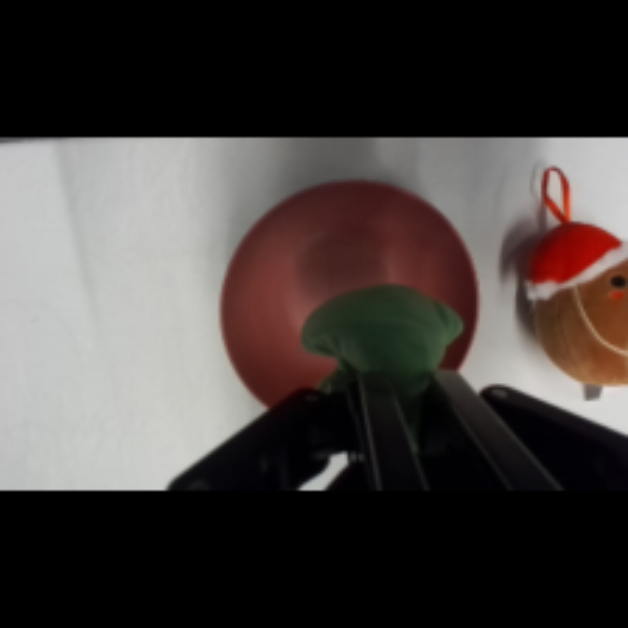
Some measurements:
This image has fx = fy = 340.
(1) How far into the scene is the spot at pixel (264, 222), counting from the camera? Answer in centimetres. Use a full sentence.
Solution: The spot at pixel (264, 222) is at a depth of 22.2 cm.
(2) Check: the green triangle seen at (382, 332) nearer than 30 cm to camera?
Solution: yes
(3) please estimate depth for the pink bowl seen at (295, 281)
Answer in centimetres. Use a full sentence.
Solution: Looking through the camera, the pink bowl seen at (295, 281) is about 27.9 cm away.
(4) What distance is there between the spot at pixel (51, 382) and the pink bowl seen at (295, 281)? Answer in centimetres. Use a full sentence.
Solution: Going straight from the spot at pixel (51, 382) to the pink bowl seen at (295, 281) covers 22.8 cm.
